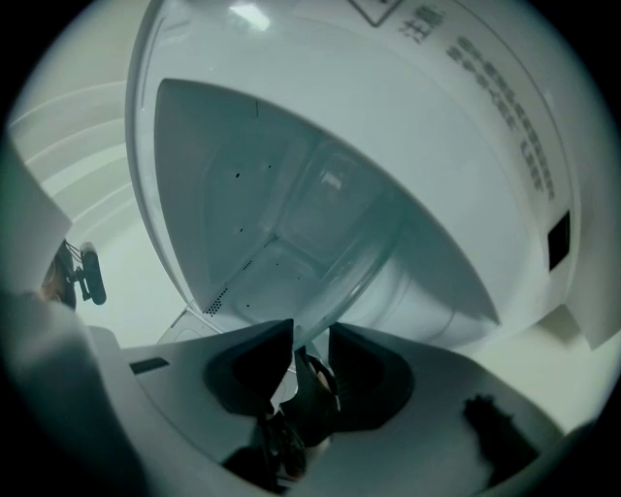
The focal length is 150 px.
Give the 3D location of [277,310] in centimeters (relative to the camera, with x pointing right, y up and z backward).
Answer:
(-6.8, -12.0, -27.0)

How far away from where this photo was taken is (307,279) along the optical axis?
13.72 inches

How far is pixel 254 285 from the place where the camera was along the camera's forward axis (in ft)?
0.896

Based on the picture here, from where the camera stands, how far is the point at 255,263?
0.299 m

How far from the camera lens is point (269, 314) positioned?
254 millimetres

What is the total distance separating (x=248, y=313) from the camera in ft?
0.769

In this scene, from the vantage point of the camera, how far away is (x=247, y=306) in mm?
245

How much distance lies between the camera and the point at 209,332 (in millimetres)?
183

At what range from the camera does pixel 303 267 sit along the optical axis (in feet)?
1.190

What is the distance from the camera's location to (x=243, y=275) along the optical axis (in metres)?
0.269
